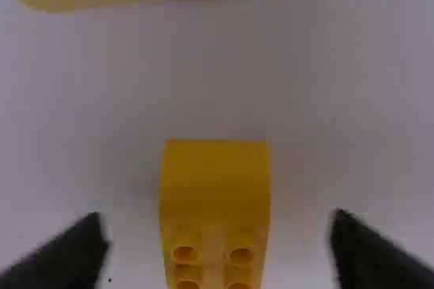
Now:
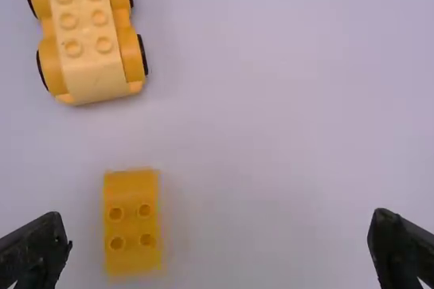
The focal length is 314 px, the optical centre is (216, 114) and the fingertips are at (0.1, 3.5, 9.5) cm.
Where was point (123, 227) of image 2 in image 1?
[198, 270]
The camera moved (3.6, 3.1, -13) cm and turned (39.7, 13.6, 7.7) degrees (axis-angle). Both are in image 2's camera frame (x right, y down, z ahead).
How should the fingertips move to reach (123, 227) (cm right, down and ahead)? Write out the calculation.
Match in image 1: (198, 270)
Lens distortion: small
Without the rotation = (198, 270) rotated by (-39.7, -13.6, -7.7) degrees = (122, 876)
Shift in y = 876 - 227 = 649 px
Pixels from centre = 876 - 114 = 762 px
Depth = (focal length · move down - pixels from centre · move ahead) / shift = (314 · 3.1 - 762 · (-13)) / 649 = (973.4 - (-9906)) / 649 = 10879.4 / 649 = 16.8 cm
Right of the camera = (x - centre x) · depth / focal length = (123 - 216) · 16.8 / 314 = -5.0 cm
Down from the camera = (y - centre y) · depth / focal length = (227 - 114) · 16.8 / 314 = 6.0 cm
From the fingertips = (right, down, depth) - fingertips = (-5.0, 6.0, 16.8) - (0.1, 3.5, 9.5) = (-5.1, 2.5, 7.3) cm
Between the fingers? no
